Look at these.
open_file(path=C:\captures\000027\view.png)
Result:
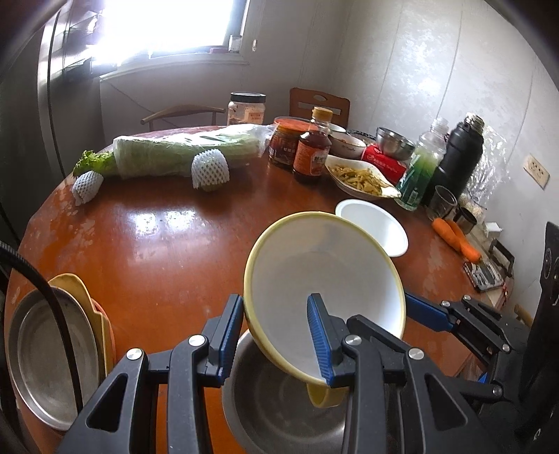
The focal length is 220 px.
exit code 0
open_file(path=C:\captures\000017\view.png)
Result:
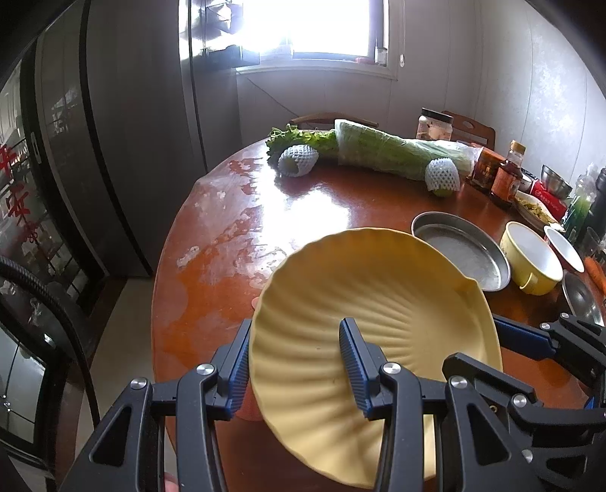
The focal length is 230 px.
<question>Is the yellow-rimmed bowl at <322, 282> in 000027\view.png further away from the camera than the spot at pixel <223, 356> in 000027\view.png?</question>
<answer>Yes.</answer>
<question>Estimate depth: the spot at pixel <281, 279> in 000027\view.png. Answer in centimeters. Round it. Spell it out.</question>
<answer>Fourteen centimetres.</answer>
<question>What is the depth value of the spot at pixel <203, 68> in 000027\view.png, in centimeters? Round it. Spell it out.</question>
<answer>Eighty-eight centimetres.</answer>
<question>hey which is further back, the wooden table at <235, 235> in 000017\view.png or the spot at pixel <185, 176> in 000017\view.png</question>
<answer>The spot at pixel <185, 176> in 000017\view.png.</answer>
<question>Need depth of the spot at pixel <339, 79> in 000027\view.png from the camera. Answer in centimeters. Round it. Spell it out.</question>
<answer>One hundred ten centimetres.</answer>
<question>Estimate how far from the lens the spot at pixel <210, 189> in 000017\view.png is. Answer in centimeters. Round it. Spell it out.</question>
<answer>Thirty-four centimetres.</answer>
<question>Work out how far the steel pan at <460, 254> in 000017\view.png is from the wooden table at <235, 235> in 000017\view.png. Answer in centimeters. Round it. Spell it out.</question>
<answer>Twenty-seven centimetres.</answer>
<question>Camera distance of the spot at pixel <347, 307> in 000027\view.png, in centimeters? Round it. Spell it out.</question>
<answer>Fifteen centimetres.</answer>
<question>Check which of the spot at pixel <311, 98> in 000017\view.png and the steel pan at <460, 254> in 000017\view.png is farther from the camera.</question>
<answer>The spot at pixel <311, 98> in 000017\view.png.</answer>
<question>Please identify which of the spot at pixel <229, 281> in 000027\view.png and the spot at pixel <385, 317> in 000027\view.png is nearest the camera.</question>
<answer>The spot at pixel <385, 317> in 000027\view.png.</answer>
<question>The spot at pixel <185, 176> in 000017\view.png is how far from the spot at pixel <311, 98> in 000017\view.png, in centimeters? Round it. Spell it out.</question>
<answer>Eighty-five centimetres.</answer>
